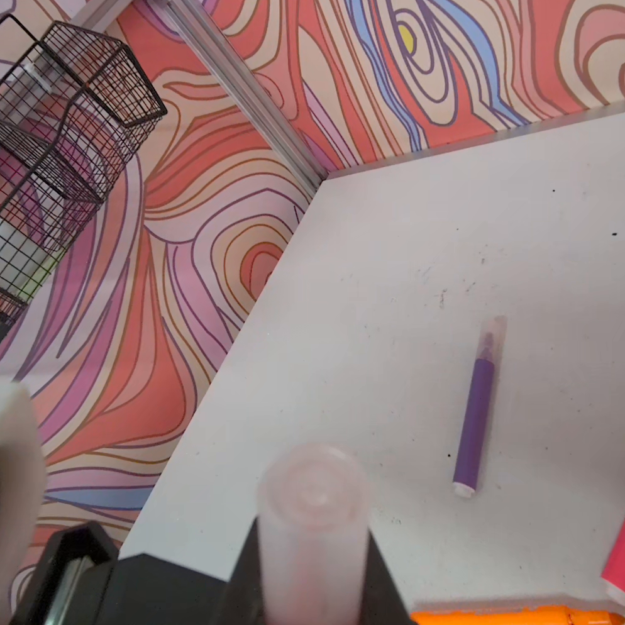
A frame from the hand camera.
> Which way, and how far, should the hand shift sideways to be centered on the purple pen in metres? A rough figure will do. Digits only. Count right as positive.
0.13
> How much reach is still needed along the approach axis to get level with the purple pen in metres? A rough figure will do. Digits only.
0.18
